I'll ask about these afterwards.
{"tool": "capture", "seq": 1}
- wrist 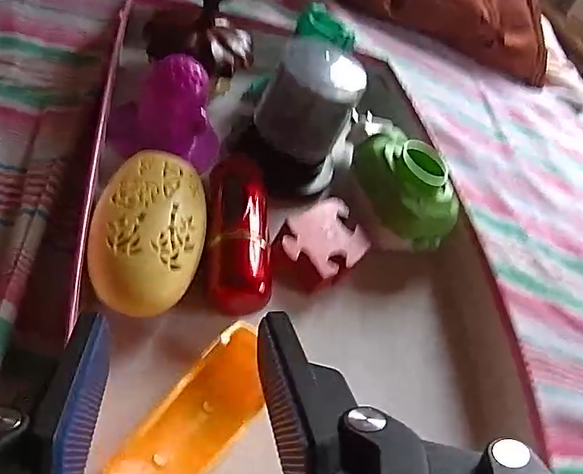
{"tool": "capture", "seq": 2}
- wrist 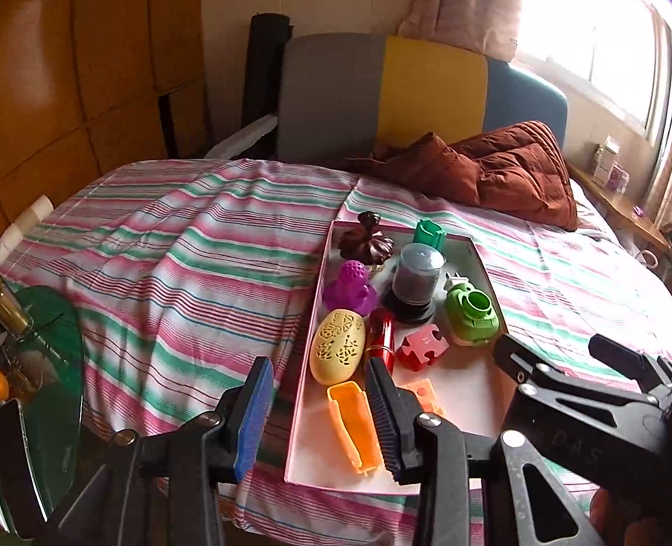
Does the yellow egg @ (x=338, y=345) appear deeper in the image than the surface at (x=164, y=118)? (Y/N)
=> N
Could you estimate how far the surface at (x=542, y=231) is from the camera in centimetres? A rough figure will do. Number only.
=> 47
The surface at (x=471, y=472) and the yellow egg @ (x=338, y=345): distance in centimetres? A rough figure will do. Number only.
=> 17
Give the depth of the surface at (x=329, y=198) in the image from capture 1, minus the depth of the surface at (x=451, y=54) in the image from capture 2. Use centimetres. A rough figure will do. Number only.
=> -49
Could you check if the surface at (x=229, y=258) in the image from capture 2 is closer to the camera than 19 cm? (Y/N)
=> N
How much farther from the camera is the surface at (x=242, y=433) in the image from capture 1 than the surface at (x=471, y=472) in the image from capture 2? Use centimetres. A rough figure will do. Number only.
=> 9
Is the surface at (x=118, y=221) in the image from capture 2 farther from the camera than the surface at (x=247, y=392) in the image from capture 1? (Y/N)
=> Y
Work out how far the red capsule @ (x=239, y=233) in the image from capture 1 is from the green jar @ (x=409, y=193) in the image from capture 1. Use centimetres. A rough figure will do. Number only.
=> 9
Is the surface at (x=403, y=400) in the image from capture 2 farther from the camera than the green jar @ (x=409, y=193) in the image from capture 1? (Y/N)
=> N
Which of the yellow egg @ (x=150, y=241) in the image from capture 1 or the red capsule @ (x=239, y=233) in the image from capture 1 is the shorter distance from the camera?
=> yellow egg
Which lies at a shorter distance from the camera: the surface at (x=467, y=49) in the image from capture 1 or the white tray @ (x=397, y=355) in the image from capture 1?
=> white tray @ (x=397, y=355) in the image from capture 1
